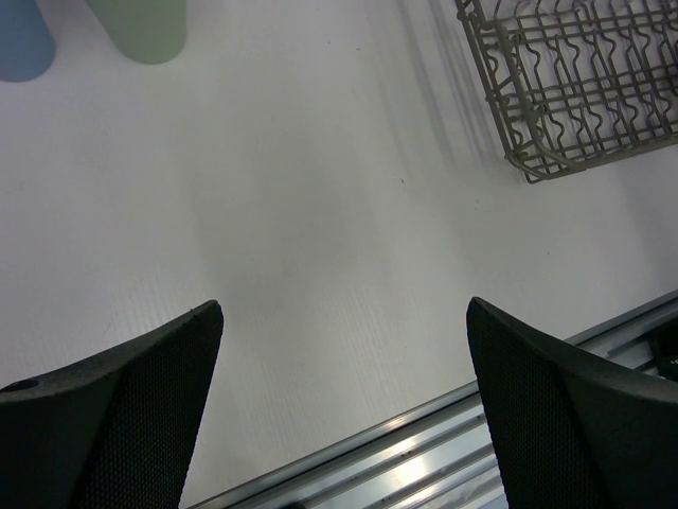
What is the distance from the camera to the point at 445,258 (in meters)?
0.406

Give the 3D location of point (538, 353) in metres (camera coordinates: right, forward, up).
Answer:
(0.044, 0.093, -0.022)

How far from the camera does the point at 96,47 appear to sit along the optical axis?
0.341m

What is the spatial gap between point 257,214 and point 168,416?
270 millimetres

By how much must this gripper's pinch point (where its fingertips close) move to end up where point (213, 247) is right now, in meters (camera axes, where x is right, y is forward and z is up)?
(-0.109, 0.200, 0.026)

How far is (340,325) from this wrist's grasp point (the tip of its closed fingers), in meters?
0.226

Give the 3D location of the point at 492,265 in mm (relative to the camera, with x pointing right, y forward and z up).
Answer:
(149, 420, -10)

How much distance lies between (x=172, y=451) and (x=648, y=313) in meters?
0.532

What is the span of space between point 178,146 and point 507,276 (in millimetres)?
336

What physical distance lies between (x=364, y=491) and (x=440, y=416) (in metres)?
0.095

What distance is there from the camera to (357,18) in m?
0.408

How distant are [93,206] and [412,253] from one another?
277mm

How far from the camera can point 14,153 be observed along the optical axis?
31.7 centimetres

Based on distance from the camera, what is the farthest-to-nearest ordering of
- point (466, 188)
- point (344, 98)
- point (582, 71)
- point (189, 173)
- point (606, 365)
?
point (582, 71)
point (466, 188)
point (344, 98)
point (189, 173)
point (606, 365)

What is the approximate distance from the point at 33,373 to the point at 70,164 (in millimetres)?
162

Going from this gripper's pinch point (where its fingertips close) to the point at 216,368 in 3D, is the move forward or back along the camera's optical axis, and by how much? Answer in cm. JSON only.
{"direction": "forward", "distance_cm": 19.1}

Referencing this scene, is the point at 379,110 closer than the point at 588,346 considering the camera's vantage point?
Yes

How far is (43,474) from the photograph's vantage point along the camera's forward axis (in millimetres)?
65

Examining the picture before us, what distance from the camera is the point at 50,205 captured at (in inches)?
12.60

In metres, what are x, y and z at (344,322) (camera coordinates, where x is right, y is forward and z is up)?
(0.000, 0.373, -0.060)

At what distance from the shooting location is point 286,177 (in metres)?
0.372

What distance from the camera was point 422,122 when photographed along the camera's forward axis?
16.35 inches

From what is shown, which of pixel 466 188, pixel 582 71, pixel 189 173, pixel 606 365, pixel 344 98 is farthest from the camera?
pixel 582 71

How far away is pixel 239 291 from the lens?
35.1 centimetres

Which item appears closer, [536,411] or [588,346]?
[536,411]

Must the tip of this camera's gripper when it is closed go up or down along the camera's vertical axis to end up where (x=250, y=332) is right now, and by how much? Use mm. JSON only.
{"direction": "down", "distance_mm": 46}

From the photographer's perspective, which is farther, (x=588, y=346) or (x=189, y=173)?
(x=588, y=346)
